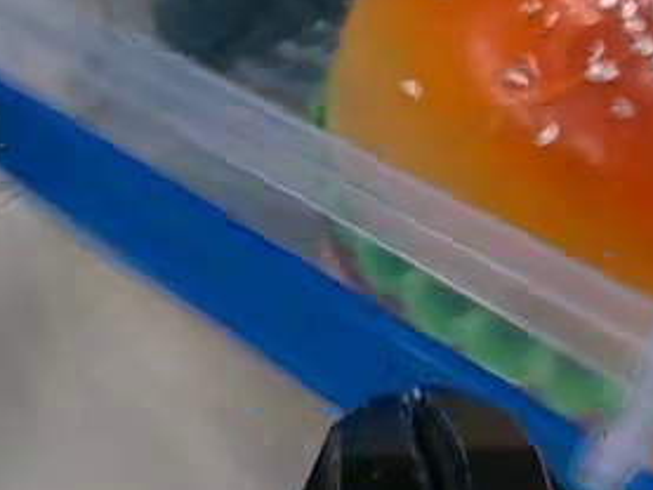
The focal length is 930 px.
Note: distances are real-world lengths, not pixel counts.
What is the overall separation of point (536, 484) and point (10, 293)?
0.700ft

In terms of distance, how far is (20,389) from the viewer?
22.6cm

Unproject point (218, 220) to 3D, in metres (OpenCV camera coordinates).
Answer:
(-0.016, -0.003, 0.141)

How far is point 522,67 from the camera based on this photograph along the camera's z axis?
0.128m

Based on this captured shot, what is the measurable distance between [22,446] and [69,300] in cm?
5.1

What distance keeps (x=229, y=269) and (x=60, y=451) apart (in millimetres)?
93

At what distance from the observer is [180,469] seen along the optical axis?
20.1cm

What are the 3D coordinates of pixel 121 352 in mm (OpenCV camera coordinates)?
(-51, 27, 233)

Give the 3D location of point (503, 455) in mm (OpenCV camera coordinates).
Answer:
(14, 17, 72)

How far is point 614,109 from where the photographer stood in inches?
4.86

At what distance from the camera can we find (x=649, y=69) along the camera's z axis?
12.4 centimetres

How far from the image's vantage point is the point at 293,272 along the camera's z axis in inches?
5.13

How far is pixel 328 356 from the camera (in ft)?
0.413

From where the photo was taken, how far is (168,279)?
0.149 m

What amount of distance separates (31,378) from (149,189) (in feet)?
0.334

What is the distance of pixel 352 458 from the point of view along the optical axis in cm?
7.3
